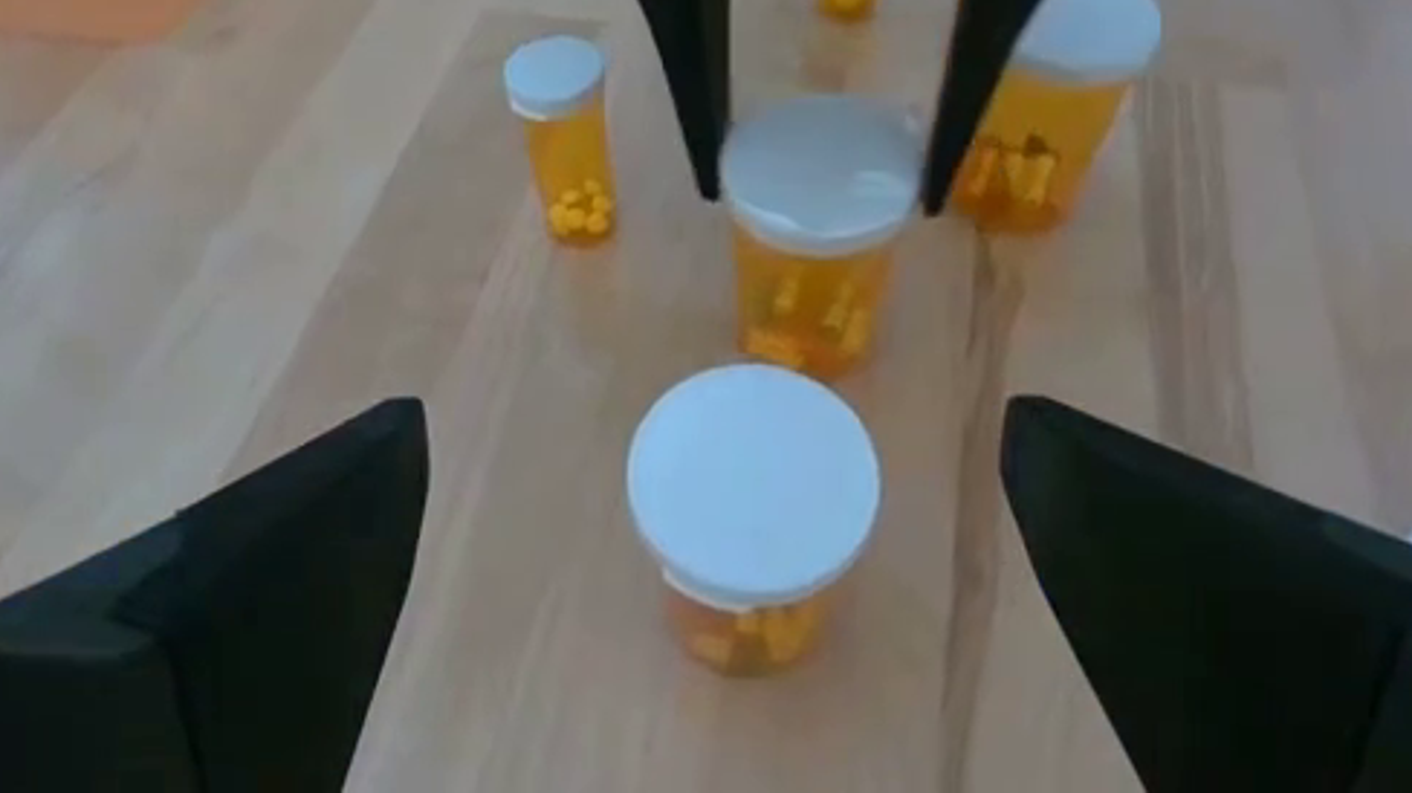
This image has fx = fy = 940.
Query: Looking at the picture, what's the actual width of the broad round white cap at pixel [554, 68]?
Result: 1 inch
Query: What's the depth of the broad round white cap at pixel [554, 68] in this frame?
Result: 10 inches
